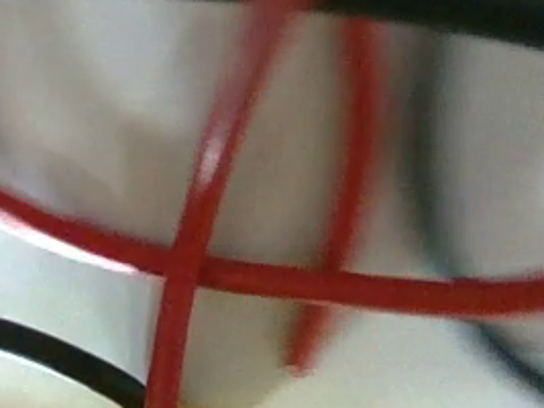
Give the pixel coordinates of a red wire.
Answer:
(198, 207)

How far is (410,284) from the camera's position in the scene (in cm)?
7.7

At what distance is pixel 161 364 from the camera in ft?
0.25

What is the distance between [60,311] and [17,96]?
0.082ft

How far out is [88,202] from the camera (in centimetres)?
7.8

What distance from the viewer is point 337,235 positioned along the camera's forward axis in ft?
0.26

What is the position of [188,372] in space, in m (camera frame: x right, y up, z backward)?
(-0.009, -0.018, -0.089)

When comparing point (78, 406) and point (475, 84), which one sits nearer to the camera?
point (475, 84)

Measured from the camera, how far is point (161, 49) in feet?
0.23

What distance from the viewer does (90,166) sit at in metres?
0.08

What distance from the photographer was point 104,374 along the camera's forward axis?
82 millimetres

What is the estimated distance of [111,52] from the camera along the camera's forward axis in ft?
0.23

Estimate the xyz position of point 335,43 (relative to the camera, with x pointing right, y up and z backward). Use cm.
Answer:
(0.5, 1.4, -7.1)
